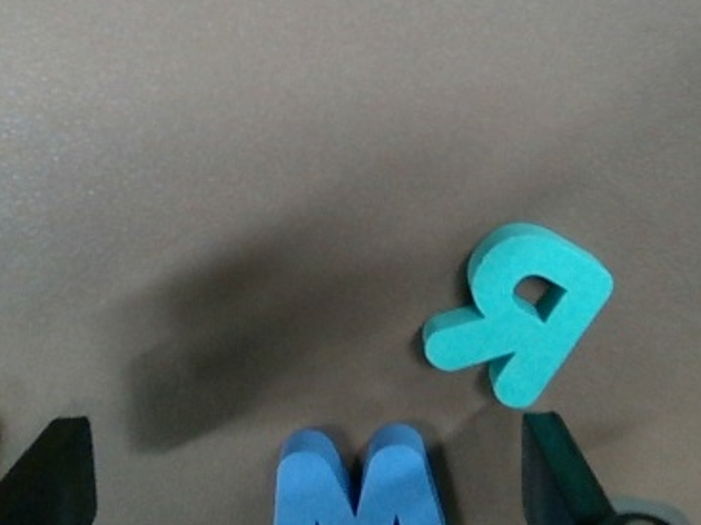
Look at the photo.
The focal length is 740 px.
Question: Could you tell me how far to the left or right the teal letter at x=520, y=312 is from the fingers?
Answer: Around 0.042 m right.

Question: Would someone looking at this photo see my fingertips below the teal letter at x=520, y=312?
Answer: Yes.

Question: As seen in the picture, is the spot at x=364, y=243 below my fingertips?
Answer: No.

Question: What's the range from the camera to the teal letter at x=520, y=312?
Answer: The camera is 0.144 m from the teal letter at x=520, y=312.

